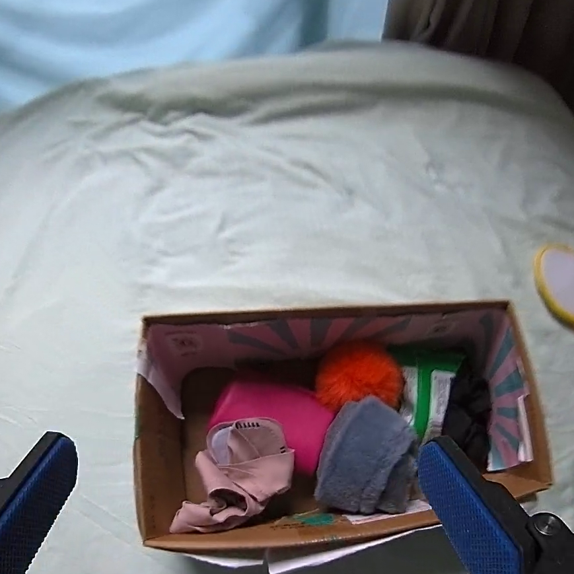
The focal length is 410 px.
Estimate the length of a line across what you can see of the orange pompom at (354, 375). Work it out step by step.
Real size ≈ 7.6 cm
Endpoints: (314, 377), (403, 373)
Apparent size = sqrt((403 - 314)^2 + (377 - 373)^2) = 89 px
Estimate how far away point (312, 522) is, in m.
0.274
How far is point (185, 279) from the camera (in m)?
0.422
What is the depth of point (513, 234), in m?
0.431
